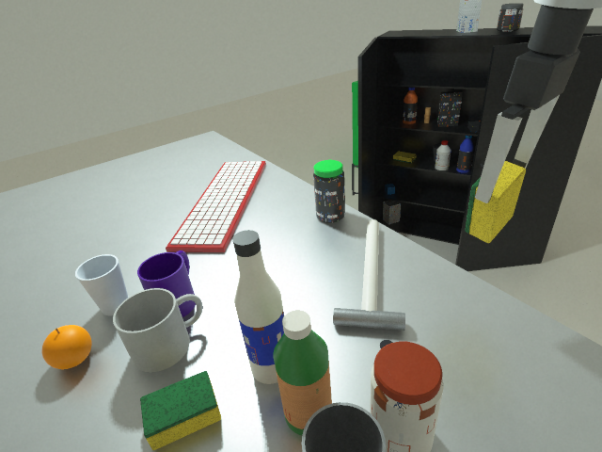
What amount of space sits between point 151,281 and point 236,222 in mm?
306

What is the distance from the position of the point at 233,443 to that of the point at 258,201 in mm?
609

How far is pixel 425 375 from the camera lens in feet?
1.27

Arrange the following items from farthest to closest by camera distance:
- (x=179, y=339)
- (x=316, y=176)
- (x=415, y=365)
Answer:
(x=316, y=176)
(x=179, y=339)
(x=415, y=365)

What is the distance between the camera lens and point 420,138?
7.065 ft

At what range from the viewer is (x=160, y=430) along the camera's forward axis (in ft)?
1.52

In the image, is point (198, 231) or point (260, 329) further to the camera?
point (198, 231)

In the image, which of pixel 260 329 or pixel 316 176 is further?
pixel 316 176

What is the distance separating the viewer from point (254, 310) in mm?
466

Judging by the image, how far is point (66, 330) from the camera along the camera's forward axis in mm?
580

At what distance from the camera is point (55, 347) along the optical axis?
56.1cm

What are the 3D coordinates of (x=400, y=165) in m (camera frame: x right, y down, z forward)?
(0.542, -0.331, 2.108)

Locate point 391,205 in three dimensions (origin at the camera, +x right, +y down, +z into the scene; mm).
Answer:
(548, -122, 2331)

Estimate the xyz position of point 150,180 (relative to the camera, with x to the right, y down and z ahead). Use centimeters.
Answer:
(-44.6, -13.6, 114.8)

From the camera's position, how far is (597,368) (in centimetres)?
51.9

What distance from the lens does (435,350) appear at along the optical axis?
56.5cm

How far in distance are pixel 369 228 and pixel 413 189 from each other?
1607 millimetres

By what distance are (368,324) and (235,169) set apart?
68.0cm

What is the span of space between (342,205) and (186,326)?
1.372 feet

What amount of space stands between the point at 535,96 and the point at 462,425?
0.39 metres

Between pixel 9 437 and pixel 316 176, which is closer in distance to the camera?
pixel 9 437

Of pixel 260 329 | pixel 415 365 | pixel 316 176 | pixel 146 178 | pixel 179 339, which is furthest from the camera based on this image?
pixel 146 178

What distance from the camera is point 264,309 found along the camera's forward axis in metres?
0.47
